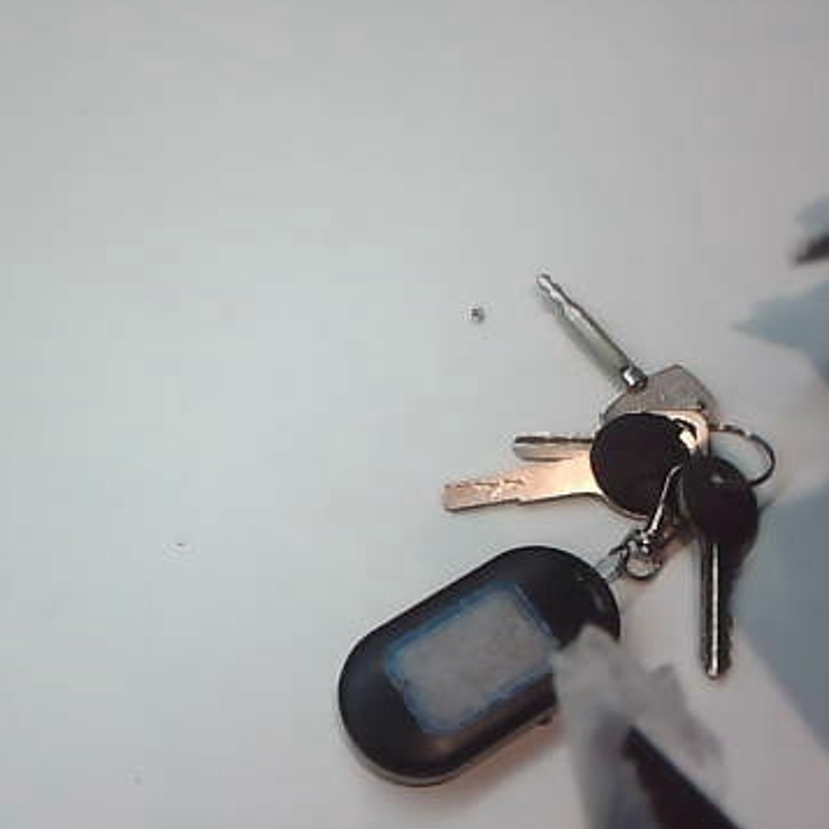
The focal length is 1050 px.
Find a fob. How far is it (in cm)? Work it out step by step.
Location: (449, 681)
Edges: (351, 740), (607, 584)
Size in the image = √((607 − 351)² + (740 − 584)²) = 300 px
True size ≈ 7.0 cm
Depth = focal length × true size / size in the image = 1050 × 7.0 / 300 = 24.5 cm
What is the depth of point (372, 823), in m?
0.235
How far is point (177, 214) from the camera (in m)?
0.352
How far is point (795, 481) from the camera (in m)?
0.269
